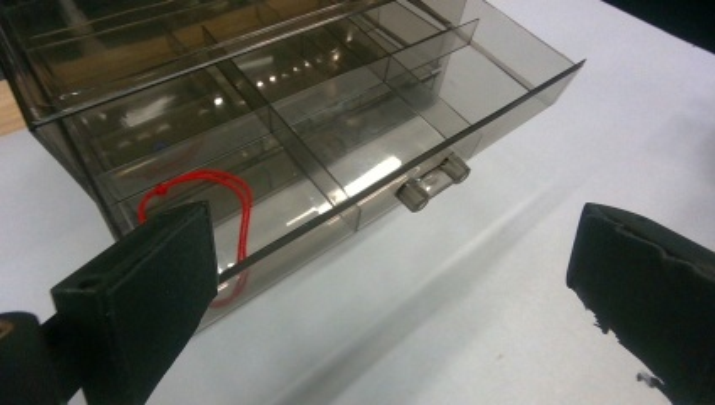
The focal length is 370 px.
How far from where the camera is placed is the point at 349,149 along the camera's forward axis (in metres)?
0.257

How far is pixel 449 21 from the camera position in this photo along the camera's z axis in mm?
234

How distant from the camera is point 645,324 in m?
0.065

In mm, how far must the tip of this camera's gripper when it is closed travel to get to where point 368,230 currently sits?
117

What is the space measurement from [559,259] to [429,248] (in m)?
0.083

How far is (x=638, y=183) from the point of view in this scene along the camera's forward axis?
271 millimetres

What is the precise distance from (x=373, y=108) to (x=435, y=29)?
63 mm

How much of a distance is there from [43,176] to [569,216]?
1.139 feet

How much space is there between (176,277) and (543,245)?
224mm

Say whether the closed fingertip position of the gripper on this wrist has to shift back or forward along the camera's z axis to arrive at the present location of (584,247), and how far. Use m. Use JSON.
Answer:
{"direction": "back", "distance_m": 0.034}

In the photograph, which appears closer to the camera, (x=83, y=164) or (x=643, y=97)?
(x=83, y=164)

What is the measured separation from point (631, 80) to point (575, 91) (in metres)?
0.068

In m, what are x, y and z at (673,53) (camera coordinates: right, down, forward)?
(0.329, -0.156, 0.378)

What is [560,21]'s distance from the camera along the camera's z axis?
39.7cm

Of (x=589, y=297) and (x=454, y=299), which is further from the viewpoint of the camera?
(x=454, y=299)

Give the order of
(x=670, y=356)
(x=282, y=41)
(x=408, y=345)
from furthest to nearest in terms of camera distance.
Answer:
1. (x=408, y=345)
2. (x=282, y=41)
3. (x=670, y=356)

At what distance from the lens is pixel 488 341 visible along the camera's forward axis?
0.646 ft

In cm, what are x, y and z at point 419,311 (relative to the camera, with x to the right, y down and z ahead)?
(3.4, 6.0, 20.3)

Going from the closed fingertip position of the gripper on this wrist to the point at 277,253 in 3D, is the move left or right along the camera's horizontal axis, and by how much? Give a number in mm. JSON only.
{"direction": "left", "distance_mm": 35}

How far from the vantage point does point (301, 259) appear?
0.439 ft

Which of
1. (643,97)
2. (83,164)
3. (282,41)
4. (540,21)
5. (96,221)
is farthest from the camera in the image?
(540,21)

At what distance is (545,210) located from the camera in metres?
0.250

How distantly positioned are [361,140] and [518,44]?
113 mm

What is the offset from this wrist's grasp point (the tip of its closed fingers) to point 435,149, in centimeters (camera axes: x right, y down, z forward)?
(2.1, -2.9, 3.1)

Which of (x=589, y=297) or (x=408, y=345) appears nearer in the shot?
(x=589, y=297)

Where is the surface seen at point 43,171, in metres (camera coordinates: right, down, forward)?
(-0.204, -0.021, 0.235)

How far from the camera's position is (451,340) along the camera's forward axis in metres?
0.196
